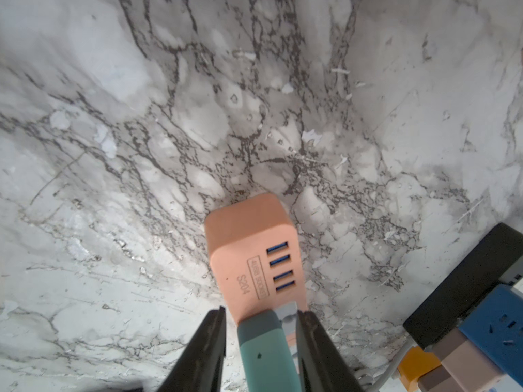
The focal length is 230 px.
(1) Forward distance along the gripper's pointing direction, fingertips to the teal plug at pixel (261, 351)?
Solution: About 1.4 cm, forward only.
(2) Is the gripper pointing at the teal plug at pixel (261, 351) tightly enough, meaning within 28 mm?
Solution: no
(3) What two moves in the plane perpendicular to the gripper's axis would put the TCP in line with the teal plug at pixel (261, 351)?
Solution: Move the gripper 0.1 cm to the right and 4.3 cm down.
